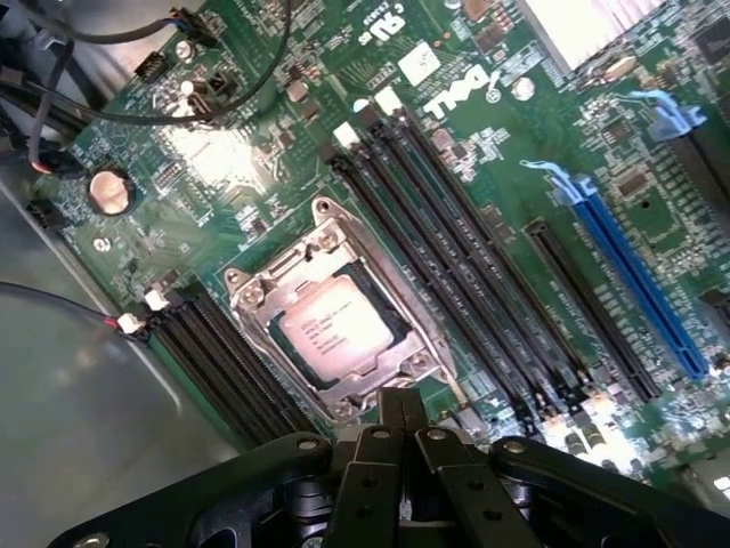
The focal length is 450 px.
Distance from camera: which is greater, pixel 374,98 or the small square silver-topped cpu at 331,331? small square silver-topped cpu at 331,331
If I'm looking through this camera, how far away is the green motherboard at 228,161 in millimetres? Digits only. 203
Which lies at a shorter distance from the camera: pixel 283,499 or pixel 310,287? pixel 283,499
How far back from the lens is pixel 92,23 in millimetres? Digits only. 211
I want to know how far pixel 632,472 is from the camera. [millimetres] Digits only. 208
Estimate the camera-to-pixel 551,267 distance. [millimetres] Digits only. 185
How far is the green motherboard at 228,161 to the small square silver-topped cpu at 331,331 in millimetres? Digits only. 90
